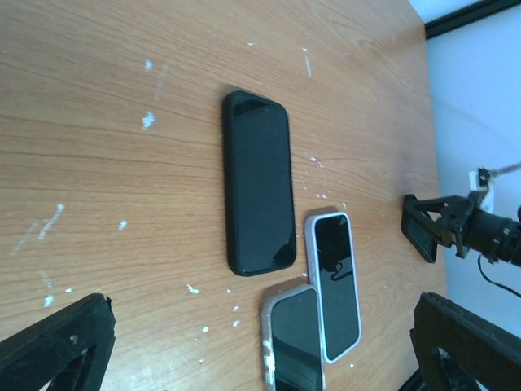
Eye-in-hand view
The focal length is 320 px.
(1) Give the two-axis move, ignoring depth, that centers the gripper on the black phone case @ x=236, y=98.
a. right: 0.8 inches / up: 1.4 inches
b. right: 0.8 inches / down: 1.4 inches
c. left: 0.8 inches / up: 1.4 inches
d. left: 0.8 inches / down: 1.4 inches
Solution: c
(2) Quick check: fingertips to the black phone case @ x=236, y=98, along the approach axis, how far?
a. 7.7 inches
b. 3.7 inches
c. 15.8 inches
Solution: a
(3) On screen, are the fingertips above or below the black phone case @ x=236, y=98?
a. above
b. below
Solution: b
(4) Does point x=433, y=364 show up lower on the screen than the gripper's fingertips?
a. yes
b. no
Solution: a
